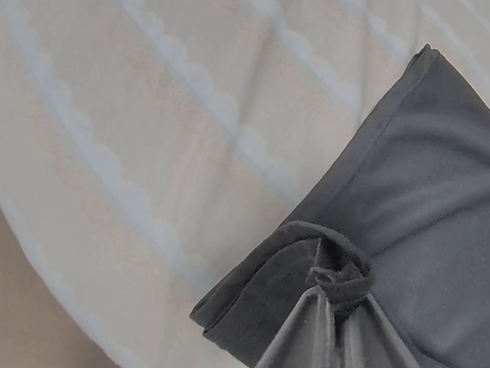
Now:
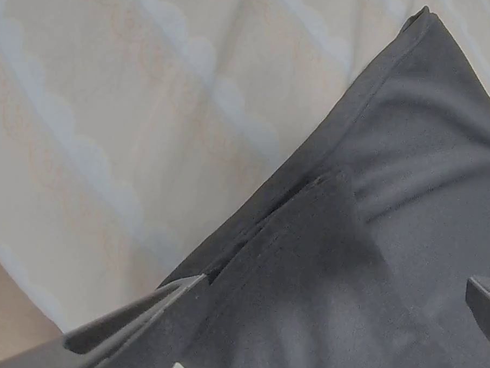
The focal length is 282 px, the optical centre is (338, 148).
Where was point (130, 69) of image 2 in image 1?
[166, 123]
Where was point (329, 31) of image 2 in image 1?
[338, 78]
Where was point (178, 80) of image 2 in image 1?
[207, 131]
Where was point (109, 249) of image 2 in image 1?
[150, 278]
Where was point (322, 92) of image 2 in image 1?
[334, 133]
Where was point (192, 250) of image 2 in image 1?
[223, 279]
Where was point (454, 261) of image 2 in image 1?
[474, 284]
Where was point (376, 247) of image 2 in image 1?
[392, 274]
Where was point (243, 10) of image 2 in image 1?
[260, 66]
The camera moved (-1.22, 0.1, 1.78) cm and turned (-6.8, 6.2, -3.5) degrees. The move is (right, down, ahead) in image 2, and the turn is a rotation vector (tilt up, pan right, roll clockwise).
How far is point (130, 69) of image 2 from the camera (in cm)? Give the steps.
In image 1: (166, 123)
Lens distortion: too large to triangulate
Depth by eye ≈ 12.3 cm
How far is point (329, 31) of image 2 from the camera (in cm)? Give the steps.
In image 1: (338, 78)
Lens distortion: too large to triangulate
Depth by eye ≈ 18.5 cm
